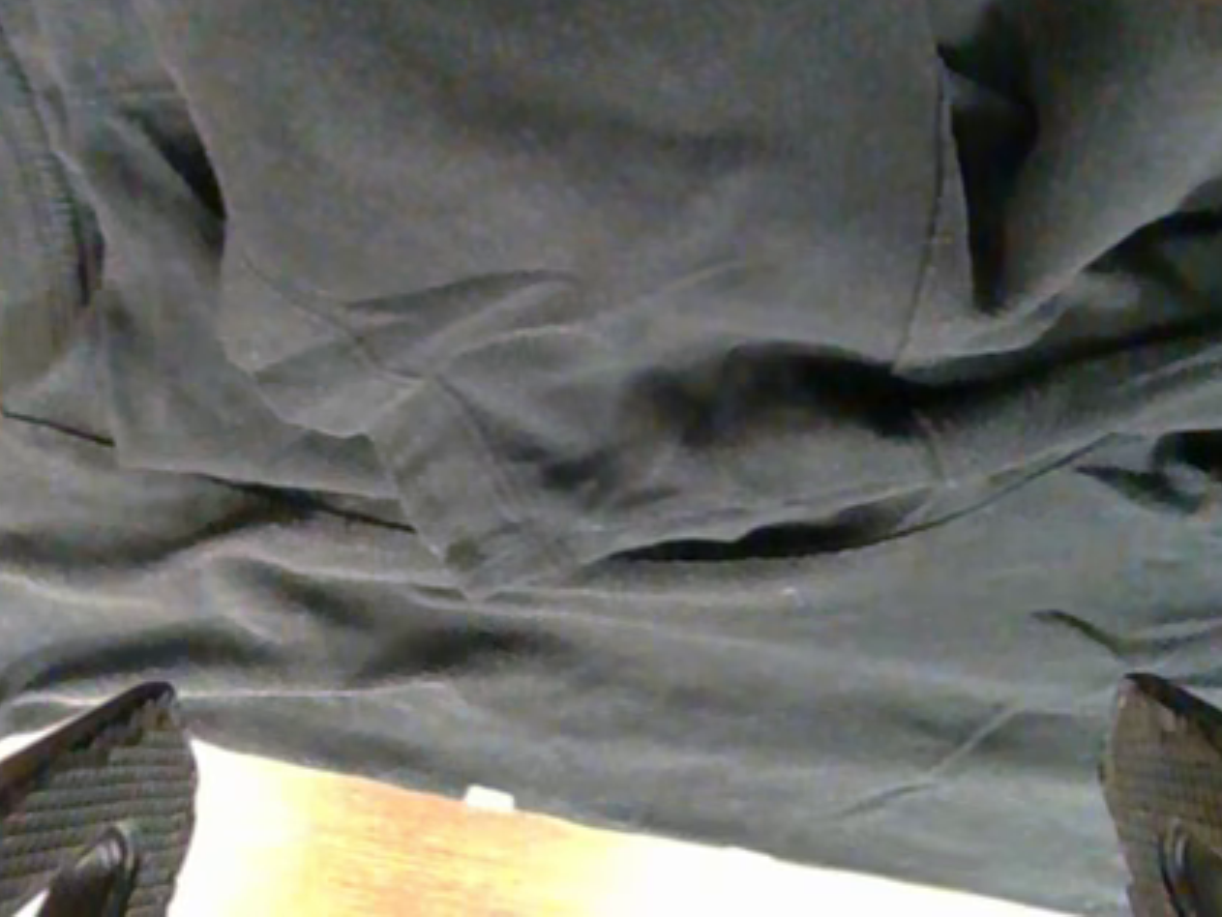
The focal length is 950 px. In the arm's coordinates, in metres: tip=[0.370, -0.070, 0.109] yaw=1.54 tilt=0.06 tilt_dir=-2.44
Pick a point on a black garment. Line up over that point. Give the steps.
Black garment: pixel (753, 335)
Going straight down, the gripper lands at: (672, 371)
Gap right in the image: about 0.015 m
Gap up in the image: about 0.012 m
Image right, in the arm's axes = (cos(yaw), sin(yaw)) = (cos(1.54), sin(1.54)) = (0.031, 1.000)
Image up, in the arm's axes = (-sin(yaw), cos(yaw)) = (-1.000, 0.031)
Move = gap right * image right + gap up * image up = 0.015 * (0.031, 1.000) + 0.012 * (-1.000, 0.031) = (-0.012, 0.015) m
Target = tip + move = (0.370, -0.070) + (-0.012, 0.015) = (0.358, -0.055) m
Distance to move = sqrt((-0.012)^2 + 0.015^2) = 0.019 m
Lined up before moving (within 0.02 m)? 0.019 < 0.02, so yes
